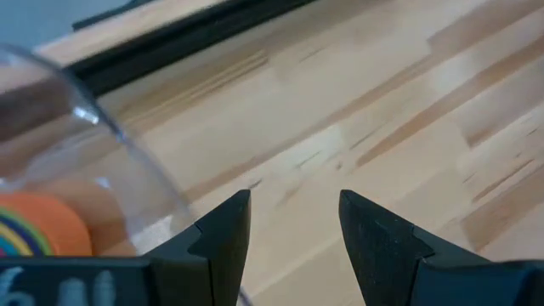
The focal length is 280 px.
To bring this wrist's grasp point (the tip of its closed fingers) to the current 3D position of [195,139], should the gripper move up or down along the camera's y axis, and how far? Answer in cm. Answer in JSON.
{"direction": "up", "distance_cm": 3.1}

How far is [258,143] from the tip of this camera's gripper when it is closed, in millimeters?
112

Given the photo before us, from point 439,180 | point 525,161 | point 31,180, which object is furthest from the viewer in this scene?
point 525,161

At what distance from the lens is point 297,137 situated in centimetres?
22.3

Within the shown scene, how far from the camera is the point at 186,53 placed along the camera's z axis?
204 mm

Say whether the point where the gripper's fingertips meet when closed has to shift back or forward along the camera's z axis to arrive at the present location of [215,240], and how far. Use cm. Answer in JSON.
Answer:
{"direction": "back", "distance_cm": 4.4}

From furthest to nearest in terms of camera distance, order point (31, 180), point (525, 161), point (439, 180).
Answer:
point (525, 161) > point (439, 180) > point (31, 180)

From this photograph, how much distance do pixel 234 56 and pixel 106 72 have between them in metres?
0.089

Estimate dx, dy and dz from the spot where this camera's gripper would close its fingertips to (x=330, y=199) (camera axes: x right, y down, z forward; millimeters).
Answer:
(37, 18, 120)

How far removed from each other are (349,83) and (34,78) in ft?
0.740

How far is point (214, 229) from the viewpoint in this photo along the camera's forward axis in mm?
71

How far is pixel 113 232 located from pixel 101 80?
0.340 feet

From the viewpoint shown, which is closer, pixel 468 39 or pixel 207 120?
pixel 207 120

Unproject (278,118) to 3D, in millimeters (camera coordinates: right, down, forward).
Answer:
(4, -29, 220)

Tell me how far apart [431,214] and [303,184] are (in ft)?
0.424

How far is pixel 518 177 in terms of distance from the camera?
0.278 meters

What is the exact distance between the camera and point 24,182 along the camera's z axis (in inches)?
7.01

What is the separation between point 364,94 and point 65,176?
23.5 cm

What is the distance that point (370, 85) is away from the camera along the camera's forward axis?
23.9 centimetres

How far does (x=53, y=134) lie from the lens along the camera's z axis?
0.602 ft

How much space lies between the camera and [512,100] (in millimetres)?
277

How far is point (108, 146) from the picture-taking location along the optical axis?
191 mm

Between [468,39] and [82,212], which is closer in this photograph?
[82,212]

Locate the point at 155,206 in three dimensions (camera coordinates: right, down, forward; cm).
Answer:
(-8.5, 3.7, 19.8)

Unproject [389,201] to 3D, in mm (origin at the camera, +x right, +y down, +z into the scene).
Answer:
(103, 40, 243)

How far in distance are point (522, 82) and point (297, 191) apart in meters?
0.264
